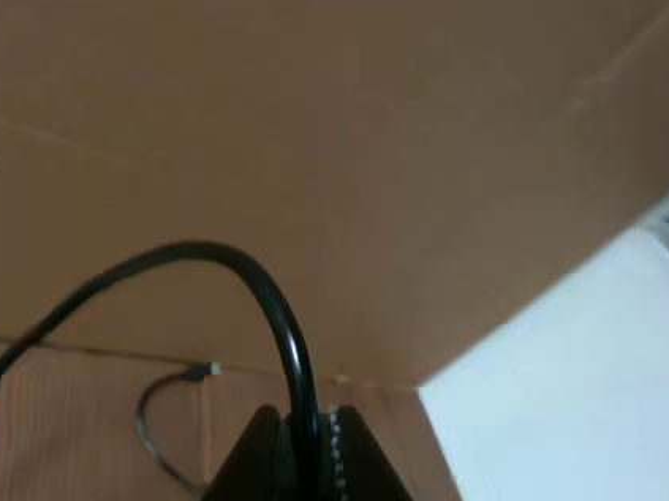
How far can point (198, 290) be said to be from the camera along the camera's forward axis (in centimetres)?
44.3

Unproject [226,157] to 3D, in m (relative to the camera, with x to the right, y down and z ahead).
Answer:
(-0.072, -0.062, 0.341)

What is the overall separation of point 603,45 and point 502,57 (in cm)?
7.7

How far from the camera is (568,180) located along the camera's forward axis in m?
0.469

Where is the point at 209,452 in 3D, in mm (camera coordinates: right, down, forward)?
(-119, 192, 478)

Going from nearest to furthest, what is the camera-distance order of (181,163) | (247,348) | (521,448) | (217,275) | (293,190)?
(181,163) < (293,190) < (217,275) < (247,348) < (521,448)

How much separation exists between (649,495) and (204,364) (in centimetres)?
45.5

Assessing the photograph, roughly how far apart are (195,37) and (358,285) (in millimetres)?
292

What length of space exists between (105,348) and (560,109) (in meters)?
0.442

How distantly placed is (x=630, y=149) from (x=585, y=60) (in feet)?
0.427

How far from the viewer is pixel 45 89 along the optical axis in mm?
270

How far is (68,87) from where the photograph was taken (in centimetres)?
27.3

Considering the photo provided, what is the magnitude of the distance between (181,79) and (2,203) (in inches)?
5.72

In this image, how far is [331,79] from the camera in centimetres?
32.0

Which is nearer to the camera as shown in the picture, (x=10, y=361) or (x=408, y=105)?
(x=408, y=105)

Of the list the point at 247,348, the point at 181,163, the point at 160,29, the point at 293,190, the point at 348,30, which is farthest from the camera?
the point at 247,348

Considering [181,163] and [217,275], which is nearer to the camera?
[181,163]

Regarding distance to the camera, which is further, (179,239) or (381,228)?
(381,228)

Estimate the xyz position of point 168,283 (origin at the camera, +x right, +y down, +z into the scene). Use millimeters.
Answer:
(-141, 28, 427)

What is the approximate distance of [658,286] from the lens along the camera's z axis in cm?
53.6

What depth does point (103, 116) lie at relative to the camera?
0.959 feet

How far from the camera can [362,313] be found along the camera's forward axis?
54.7 centimetres

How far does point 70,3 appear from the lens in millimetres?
243
